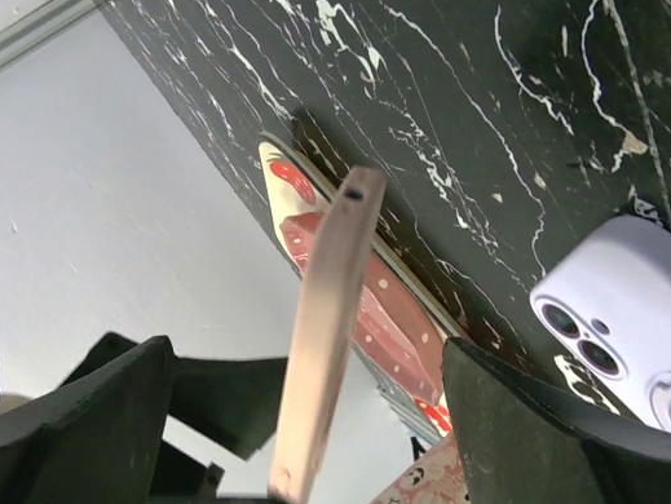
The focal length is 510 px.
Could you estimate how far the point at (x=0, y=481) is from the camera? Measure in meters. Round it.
0.06 m
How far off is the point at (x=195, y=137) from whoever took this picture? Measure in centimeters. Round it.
70 cm
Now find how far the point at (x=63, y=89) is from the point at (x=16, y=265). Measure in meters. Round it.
0.25 m
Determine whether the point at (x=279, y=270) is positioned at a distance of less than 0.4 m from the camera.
No
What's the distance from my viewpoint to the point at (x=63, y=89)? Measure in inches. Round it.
27 in
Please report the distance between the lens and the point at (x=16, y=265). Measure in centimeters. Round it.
68 cm
